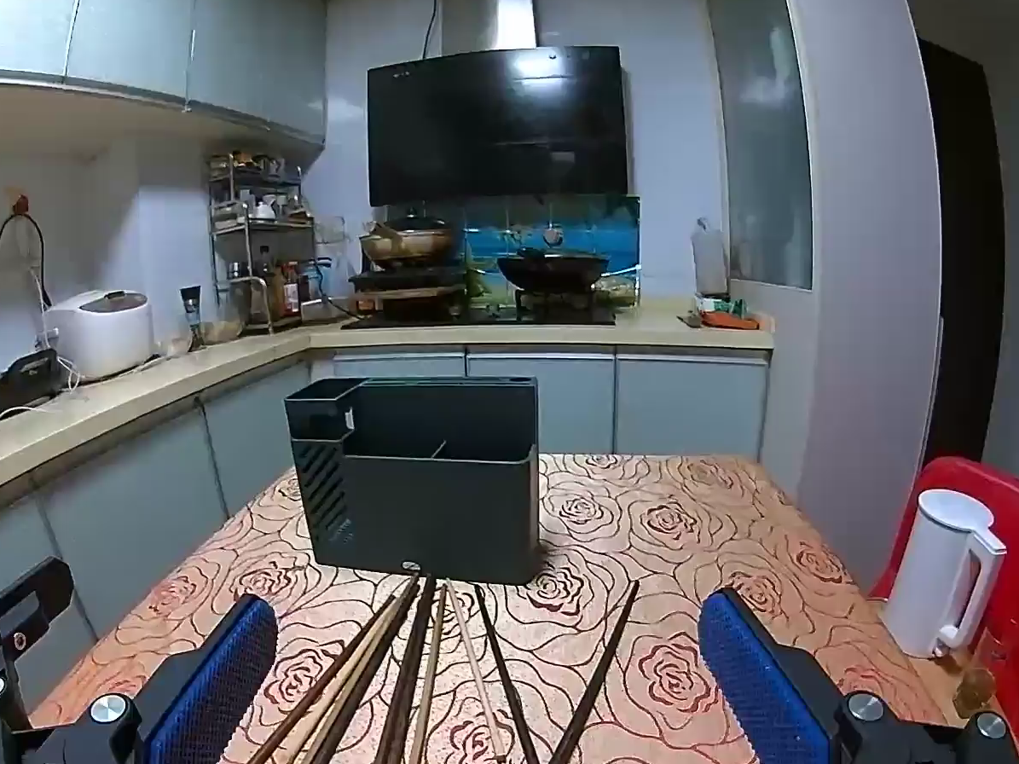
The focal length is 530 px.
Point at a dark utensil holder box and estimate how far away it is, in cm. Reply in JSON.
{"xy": [413, 472], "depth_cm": 41.8}
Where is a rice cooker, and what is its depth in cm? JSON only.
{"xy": [106, 333], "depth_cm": 95.3}
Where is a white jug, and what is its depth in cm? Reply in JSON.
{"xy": [911, 615], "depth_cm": 55.4}
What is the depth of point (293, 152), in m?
1.570
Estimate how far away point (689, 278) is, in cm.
159.7
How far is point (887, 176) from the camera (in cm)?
68.1
